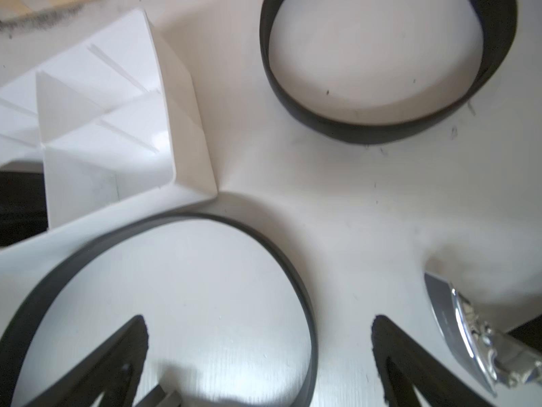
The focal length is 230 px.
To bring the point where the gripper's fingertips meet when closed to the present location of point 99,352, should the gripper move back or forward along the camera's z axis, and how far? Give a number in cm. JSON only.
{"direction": "back", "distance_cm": 2.7}

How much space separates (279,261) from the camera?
0.683ft

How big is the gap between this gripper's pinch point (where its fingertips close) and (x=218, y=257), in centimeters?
14.5

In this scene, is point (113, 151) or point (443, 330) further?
point (113, 151)

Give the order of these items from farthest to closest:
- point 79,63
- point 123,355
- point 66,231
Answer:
point 79,63
point 66,231
point 123,355

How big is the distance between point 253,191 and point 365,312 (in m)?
0.14

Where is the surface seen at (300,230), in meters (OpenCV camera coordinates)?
(0.028, 0.024, 0.223)

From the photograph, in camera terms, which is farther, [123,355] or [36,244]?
[36,244]

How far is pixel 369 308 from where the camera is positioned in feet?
0.67

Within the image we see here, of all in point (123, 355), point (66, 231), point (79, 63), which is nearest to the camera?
point (123, 355)

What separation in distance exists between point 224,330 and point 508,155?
28.8 centimetres

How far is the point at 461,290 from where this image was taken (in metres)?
0.19

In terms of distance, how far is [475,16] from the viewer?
227 millimetres

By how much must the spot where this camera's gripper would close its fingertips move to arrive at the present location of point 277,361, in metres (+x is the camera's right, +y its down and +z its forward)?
(0.012, 0.084, 0.115)

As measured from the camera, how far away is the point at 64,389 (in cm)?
5.6

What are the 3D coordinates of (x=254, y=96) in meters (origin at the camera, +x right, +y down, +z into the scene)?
(-0.019, -0.110, 0.251)

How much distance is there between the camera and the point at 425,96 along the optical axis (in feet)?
0.73

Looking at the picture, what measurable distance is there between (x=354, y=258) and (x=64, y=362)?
0.34 metres

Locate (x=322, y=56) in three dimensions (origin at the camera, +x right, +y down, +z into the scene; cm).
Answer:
(5.4, -14.5, 24.5)

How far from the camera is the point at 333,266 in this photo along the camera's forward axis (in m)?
0.21

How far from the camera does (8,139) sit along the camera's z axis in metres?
0.24

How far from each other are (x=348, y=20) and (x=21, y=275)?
1.591 feet

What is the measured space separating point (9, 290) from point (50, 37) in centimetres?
35.2

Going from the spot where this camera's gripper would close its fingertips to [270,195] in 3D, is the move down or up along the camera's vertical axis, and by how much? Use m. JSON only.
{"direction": "up", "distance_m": 0.057}

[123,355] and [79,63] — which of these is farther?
[79,63]

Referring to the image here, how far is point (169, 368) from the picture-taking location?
22.5 centimetres

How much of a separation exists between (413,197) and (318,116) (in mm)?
107
